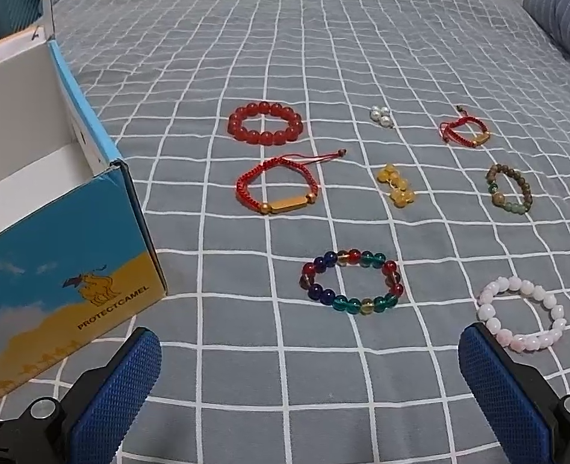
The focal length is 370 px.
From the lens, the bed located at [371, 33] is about 0.624 m away.
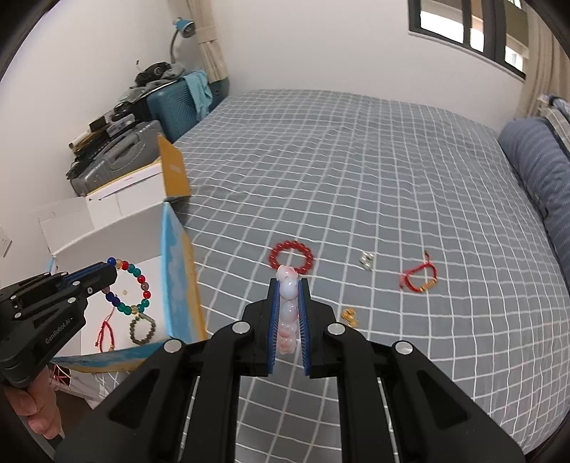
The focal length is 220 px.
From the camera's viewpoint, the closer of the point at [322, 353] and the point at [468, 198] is the point at [322, 353].
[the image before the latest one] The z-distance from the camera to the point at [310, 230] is 0.280 m.
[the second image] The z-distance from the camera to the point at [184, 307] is 0.254 m.
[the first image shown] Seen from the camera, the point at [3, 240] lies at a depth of 0.130 m.
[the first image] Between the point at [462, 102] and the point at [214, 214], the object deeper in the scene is the point at [462, 102].
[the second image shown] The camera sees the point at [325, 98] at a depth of 0.868 m.
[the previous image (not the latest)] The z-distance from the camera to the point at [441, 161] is 0.343 m.
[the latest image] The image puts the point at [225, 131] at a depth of 0.803 m.
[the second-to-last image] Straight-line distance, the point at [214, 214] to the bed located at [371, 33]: 0.544 m.
